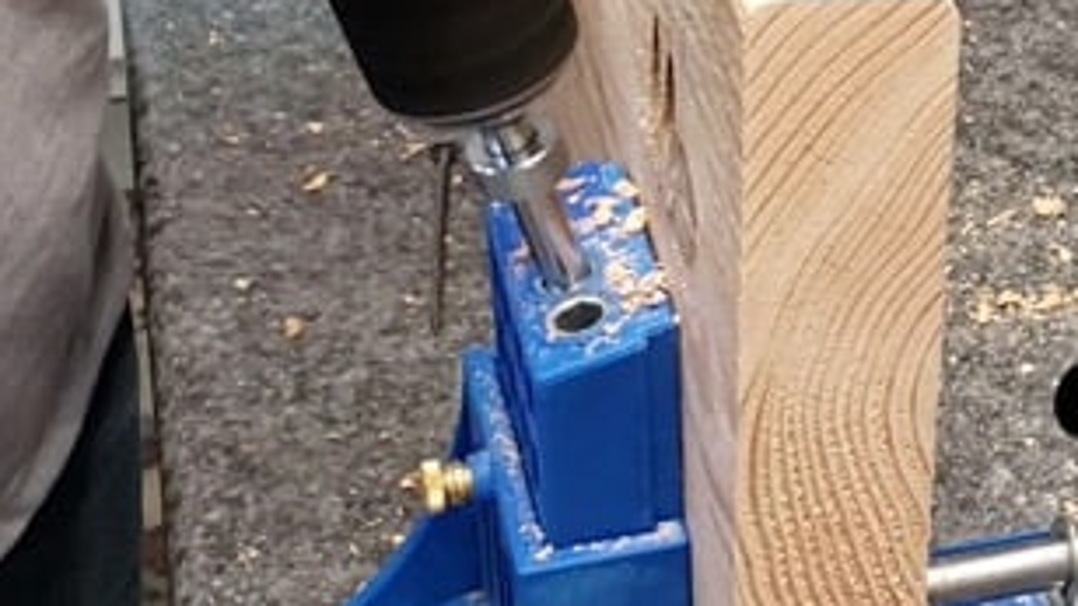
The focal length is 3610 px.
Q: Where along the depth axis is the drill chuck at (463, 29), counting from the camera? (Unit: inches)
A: The camera is 25.4 inches from the drill chuck at (463, 29).
